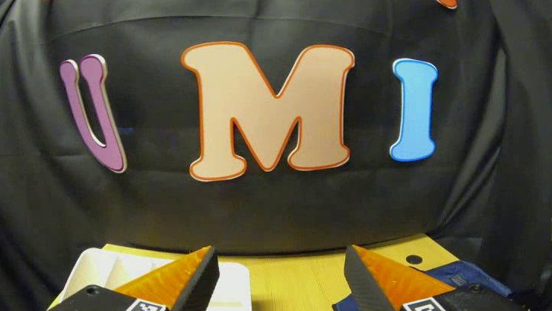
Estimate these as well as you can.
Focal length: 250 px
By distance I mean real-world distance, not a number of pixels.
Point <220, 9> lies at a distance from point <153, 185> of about 38.0 centimetres.
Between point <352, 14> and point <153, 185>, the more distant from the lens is point <153, 185>.
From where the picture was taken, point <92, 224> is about 48.6 centimetres away.
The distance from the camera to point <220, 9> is 31.3 centimetres.
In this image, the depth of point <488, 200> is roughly 45.7 centimetres.
